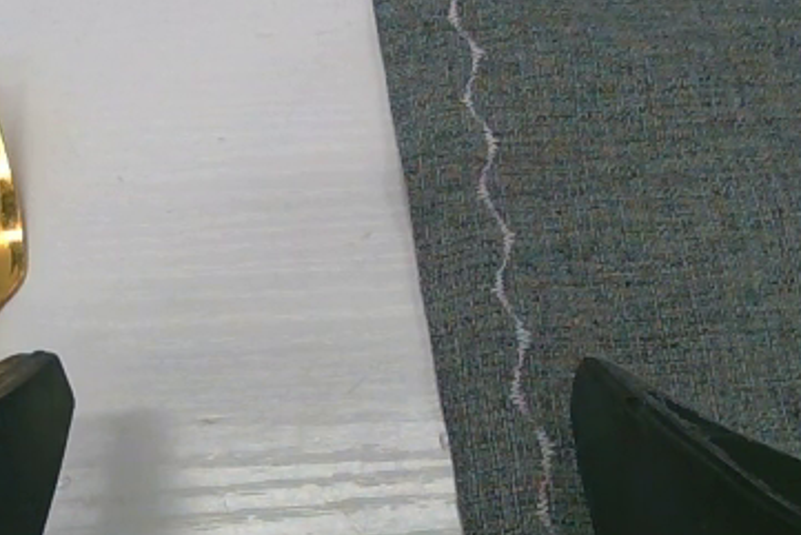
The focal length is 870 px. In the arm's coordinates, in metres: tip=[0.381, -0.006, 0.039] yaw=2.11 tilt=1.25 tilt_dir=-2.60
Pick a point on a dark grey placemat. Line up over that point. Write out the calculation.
Dark grey placemat: at (748, 98)
Going straight down, the gripper lands at: (326, 408)
Error right in the image ~ 0.097 m
Error up in the image ~ 0.072 m
Image right, in the arm's axes = (cos(yaw), sin(yaw)) = (cos(2.11), sin(2.11)) = (-0.513, 0.858)
Image up, in the arm's axes = (-sin(yaw), cos(yaw)) = (-0.858, -0.513)
Move = error right * image right + error up * image up = 0.097 * (-0.513, 0.858) + 0.072 * (-0.858, -0.513) = (-0.112, 0.046) m
New position = tip + move = (0.381, -0.006) + (-0.112, 0.046) = (0.269, 0.040) m
Length of the move = sqrt((-0.112)**2 + 0.046**2) = 0.121 m
Lined up already (within 0.02 m)? 0.121 >= 0.02, so no
